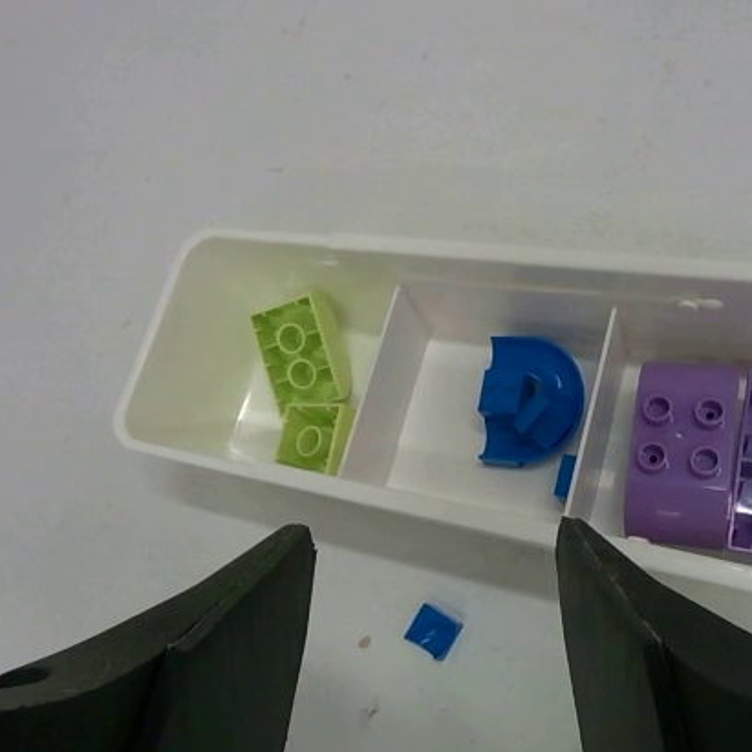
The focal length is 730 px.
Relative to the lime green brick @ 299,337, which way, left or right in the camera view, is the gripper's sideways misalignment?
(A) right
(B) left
A
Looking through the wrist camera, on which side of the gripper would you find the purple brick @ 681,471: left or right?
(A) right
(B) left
A
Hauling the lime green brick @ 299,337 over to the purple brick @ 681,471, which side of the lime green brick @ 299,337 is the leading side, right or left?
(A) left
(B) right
B
